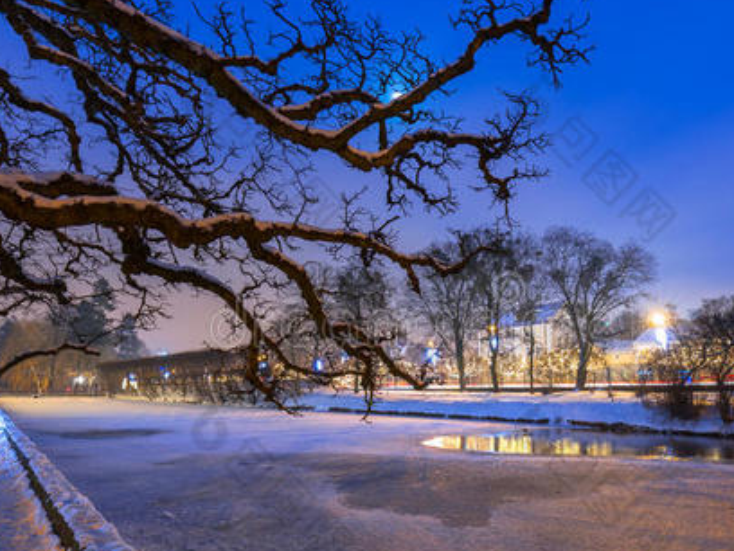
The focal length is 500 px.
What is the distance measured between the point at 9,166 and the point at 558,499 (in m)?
9.40

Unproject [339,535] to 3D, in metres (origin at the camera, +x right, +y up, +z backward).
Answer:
(-0.36, -3.48, -6.56)

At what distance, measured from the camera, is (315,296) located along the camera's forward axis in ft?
16.2

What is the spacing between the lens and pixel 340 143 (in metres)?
4.36

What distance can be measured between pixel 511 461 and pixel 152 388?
5332 cm

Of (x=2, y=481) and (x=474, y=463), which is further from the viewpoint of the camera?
(x=474, y=463)

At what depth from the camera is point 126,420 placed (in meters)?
28.4

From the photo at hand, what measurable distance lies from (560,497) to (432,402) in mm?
24088

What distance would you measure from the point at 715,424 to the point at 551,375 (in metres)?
22.7

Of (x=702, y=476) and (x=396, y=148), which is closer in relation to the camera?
(x=396, y=148)

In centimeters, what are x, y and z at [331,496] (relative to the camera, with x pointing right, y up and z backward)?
(-61, -400, -895)

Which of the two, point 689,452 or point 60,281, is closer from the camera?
point 60,281

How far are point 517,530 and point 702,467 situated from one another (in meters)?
7.84

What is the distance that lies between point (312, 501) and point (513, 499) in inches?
138

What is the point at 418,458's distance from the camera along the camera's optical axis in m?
13.2

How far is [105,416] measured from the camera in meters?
31.3

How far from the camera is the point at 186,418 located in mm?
29159

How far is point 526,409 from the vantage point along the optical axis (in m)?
26.5

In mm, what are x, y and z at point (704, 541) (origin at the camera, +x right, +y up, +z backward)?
(4439, -3489, -5931)

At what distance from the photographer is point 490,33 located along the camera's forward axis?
472 cm

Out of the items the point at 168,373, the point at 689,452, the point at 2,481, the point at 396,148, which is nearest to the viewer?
the point at 396,148

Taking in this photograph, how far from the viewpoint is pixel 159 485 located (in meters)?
10.2

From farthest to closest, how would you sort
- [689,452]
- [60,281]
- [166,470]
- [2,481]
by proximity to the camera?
[689,452] → [166,470] → [2,481] → [60,281]
